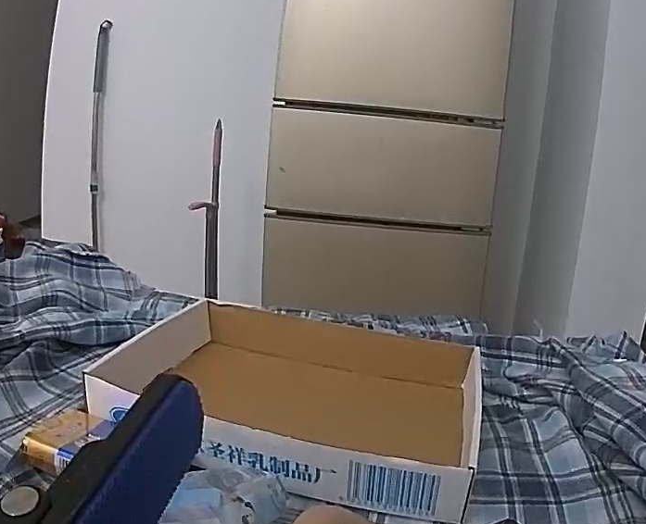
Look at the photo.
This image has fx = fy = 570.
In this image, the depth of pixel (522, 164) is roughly 1.710m.
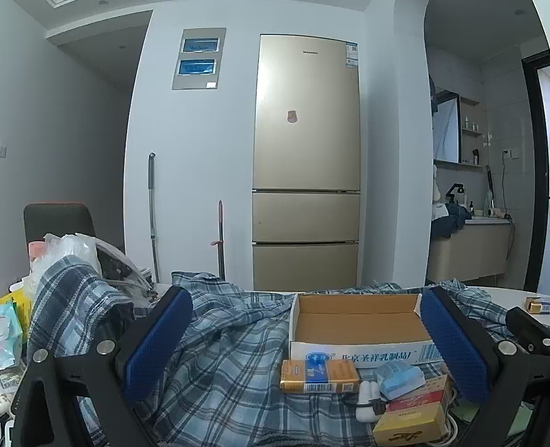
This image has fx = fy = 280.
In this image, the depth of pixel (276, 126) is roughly 1.228m.
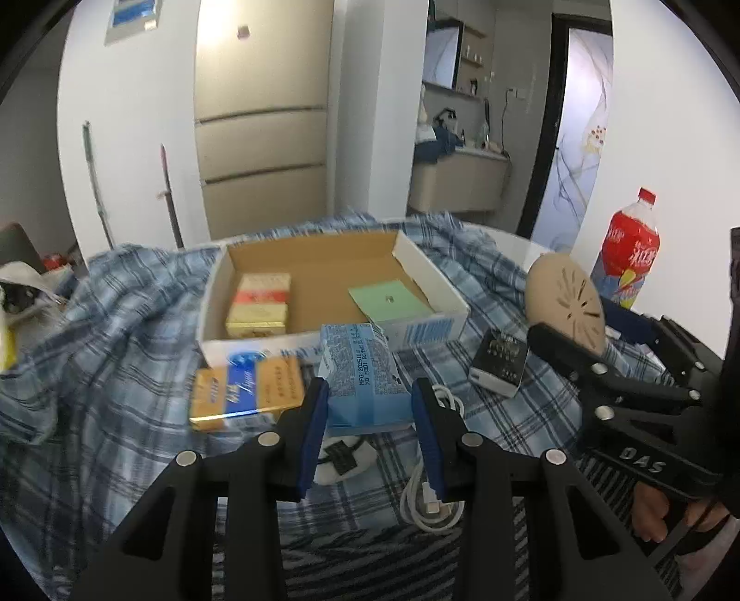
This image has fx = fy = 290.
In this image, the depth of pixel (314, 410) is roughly 0.093m.
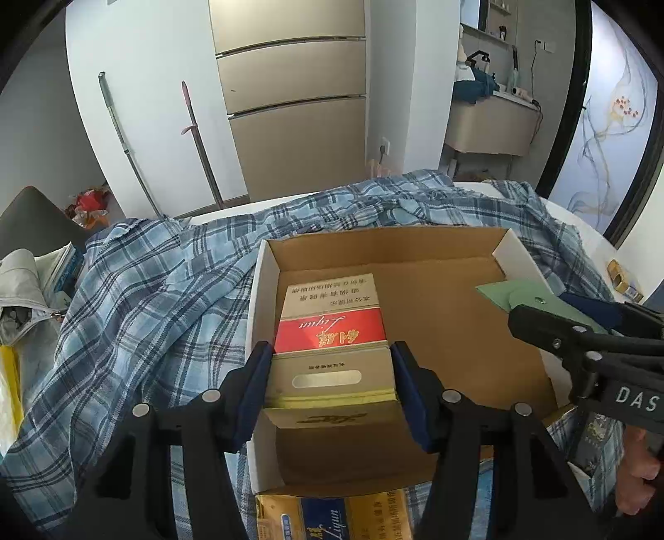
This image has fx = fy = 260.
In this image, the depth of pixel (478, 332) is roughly 0.185m.
